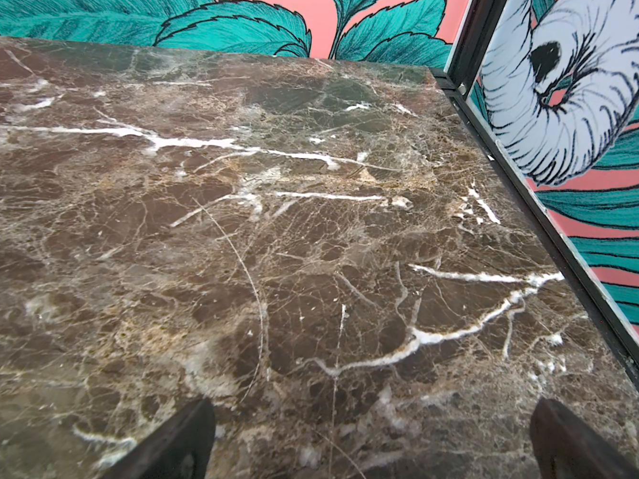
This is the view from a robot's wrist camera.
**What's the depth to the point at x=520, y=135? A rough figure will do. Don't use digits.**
Thirty-five centimetres.

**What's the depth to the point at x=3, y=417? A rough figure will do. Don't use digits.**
Sixteen centimetres.

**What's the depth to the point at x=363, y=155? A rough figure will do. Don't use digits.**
Twenty-eight centimetres.

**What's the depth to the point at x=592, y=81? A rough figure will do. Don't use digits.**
Twenty-six centimetres.

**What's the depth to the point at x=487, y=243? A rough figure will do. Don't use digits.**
Twenty-three centimetres.

